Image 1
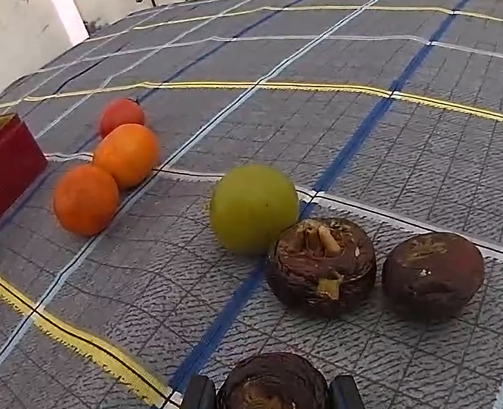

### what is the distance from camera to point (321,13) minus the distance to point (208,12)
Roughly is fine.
-144 mm

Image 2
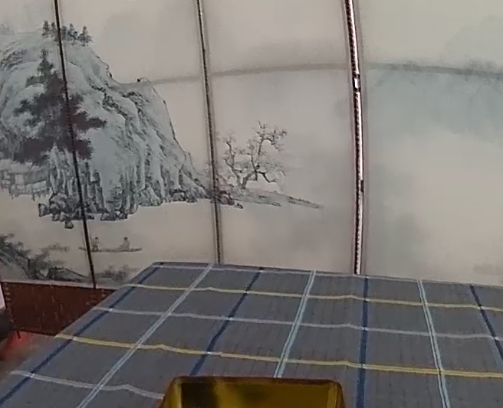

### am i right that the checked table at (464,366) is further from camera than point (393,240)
no

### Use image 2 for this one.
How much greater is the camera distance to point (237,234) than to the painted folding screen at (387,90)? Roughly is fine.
350 mm

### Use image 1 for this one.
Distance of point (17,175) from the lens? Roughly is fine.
288 mm

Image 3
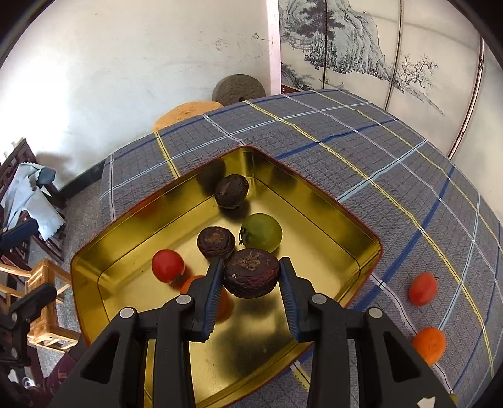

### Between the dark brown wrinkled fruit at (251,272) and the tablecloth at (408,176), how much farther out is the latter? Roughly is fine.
129 mm

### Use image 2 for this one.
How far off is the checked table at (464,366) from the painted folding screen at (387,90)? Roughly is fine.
724 mm

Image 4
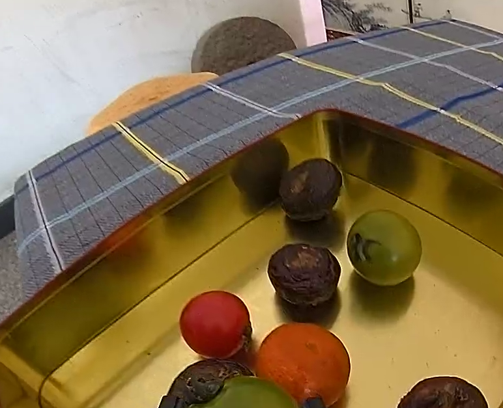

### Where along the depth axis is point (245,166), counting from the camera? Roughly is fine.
224 mm

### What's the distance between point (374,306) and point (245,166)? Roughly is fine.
102 mm

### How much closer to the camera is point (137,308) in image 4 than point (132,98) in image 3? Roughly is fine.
839 mm

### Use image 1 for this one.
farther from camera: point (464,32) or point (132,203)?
point (464,32)

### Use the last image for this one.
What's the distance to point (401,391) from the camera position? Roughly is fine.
146 mm

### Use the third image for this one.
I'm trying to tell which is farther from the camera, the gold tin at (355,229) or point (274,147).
point (274,147)

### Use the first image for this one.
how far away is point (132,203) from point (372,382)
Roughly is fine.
163 mm

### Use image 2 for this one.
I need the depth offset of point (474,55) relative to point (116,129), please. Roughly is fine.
-481 mm

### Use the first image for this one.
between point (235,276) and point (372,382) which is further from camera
point (235,276)

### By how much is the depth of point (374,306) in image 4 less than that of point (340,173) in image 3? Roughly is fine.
56 mm

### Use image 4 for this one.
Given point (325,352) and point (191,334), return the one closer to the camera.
point (325,352)

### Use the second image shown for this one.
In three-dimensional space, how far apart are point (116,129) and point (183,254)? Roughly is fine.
469 mm

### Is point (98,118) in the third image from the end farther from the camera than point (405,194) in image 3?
yes

